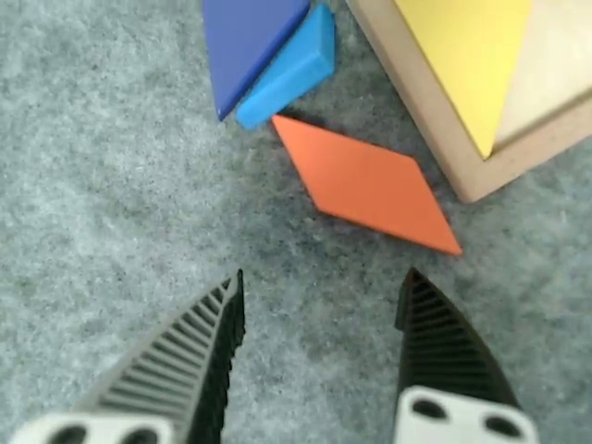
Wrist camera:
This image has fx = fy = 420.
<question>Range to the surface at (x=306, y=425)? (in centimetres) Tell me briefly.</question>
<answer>That's 14.5 cm.</answer>
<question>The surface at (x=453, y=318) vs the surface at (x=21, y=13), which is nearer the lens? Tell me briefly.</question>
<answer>Closer: the surface at (x=453, y=318)</answer>
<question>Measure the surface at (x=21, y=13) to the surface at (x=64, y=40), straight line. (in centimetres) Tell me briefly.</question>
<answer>Roughly 1.9 cm.</answer>
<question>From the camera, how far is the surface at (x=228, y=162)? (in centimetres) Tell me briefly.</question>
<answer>Roughly 14.5 cm.</answer>
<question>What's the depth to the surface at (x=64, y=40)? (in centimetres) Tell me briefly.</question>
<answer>Around 14.5 cm.</answer>
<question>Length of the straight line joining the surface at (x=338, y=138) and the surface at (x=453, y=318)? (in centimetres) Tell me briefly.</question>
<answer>They're about 6.5 cm apart.</answer>
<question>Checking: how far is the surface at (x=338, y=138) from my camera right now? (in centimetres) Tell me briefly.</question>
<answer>Maybe 13.4 cm.</answer>
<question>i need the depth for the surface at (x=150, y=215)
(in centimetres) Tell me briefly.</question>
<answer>It's 14.7 cm away.</answer>
